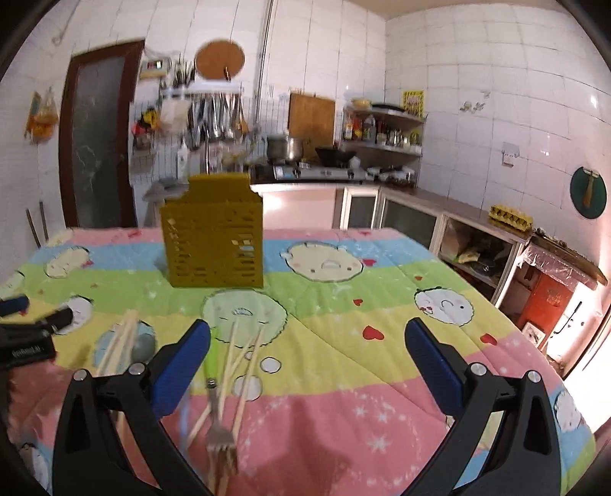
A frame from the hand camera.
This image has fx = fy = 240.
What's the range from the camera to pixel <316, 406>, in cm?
18.0 cm

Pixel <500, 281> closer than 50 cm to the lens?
No

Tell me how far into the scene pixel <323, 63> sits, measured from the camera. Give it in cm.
158.7 cm

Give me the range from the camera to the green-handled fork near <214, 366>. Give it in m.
0.209 m

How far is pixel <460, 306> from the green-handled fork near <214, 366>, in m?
0.346 m

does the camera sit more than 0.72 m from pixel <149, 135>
Yes

